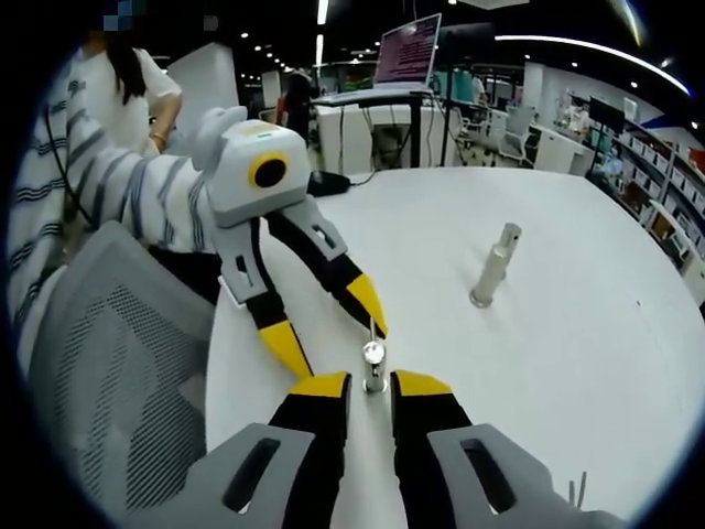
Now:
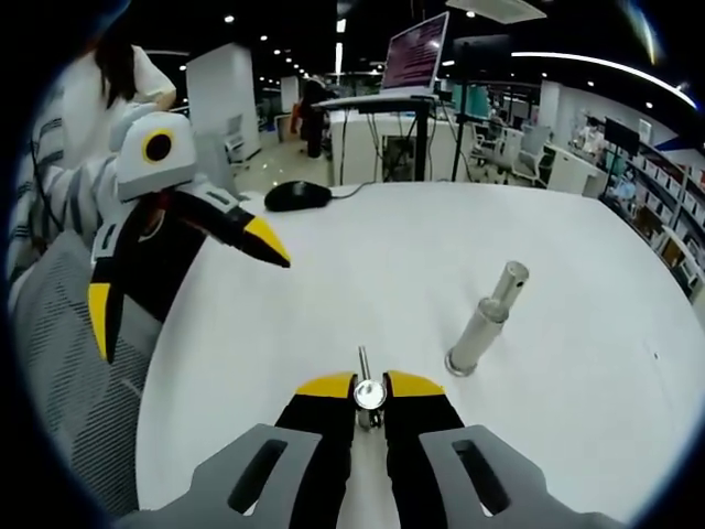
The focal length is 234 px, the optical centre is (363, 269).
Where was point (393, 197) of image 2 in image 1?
[403, 184]
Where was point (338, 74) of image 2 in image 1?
[319, 65]
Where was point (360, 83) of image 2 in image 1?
[342, 72]
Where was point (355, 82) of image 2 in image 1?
[338, 72]
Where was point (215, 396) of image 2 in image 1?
hidden
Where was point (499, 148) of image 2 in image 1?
[485, 130]
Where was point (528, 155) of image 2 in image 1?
[513, 136]
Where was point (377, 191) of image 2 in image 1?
[388, 178]
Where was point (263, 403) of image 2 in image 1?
[340, 346]
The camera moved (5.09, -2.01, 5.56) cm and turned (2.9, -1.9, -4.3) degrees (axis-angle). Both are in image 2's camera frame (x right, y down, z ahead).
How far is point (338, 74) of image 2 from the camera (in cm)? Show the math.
Match in image 1: (319, 65)
Lens distortion: too large to triangulate
Depth by eye ≈ 383.9 cm
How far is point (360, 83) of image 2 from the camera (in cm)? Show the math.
Match in image 1: (342, 72)
Lens distortion: too large to triangulate
Depth by eye ≈ 390.8 cm
